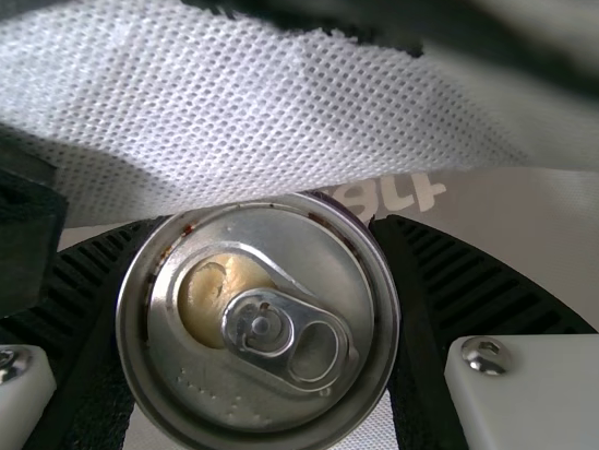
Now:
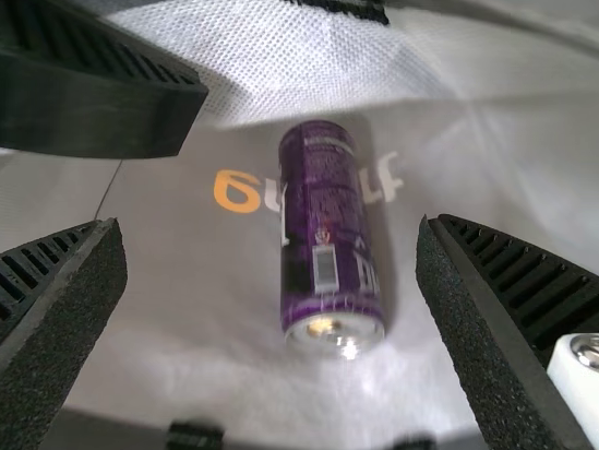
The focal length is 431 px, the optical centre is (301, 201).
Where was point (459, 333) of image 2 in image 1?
on the gripper
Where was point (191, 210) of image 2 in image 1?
hidden
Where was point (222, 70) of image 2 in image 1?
[115, 150]
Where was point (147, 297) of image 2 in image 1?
hidden
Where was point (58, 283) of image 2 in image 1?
on the gripper
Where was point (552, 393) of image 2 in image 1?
on the gripper
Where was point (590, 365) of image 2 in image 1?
on the gripper
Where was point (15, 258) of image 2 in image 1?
on the gripper
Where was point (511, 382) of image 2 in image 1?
on the gripper
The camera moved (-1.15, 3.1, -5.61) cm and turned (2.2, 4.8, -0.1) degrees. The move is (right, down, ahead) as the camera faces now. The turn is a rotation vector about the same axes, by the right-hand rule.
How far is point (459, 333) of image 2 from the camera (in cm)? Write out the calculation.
Match in image 1: it moves with the camera, so can't triangulate
Estimated depth: about 8.8 cm
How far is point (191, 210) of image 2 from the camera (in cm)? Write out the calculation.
Match in image 1: hidden, so can't triangulate
Estimated depth: about 32.3 cm
